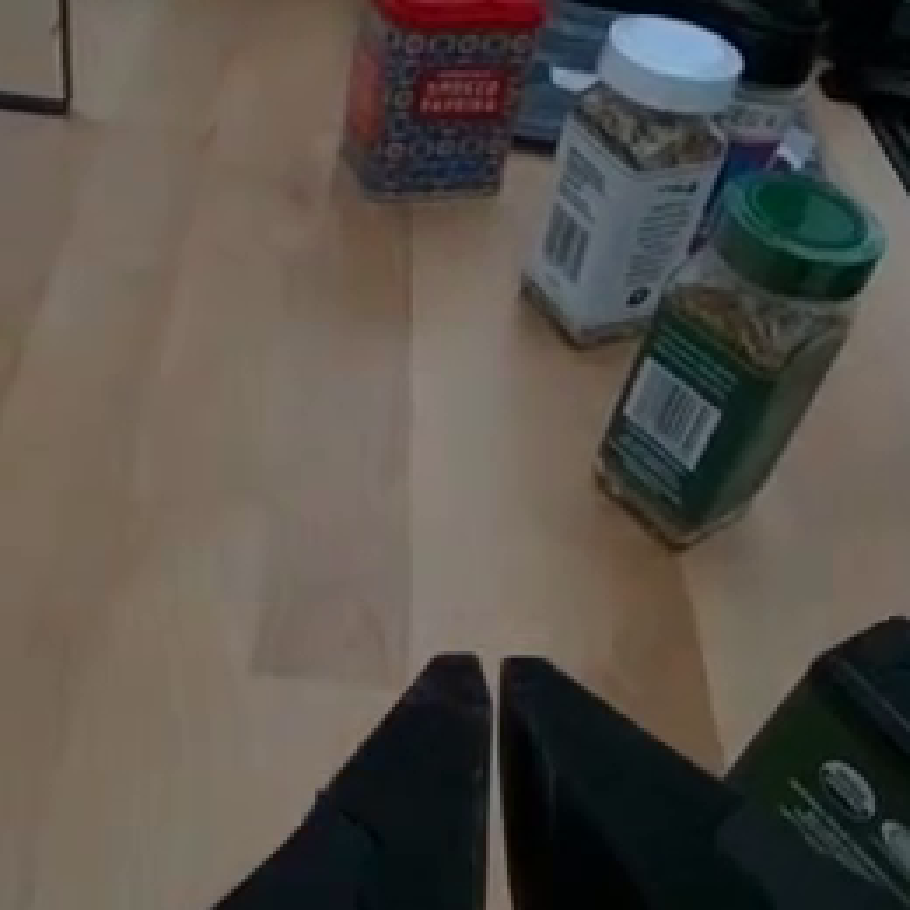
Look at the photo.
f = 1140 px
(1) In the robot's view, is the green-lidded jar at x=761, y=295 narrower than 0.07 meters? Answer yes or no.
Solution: Yes.
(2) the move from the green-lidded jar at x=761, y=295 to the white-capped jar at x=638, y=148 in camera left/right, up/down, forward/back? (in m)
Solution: 0.017 left, then 0.062 up, then 0.071 forward
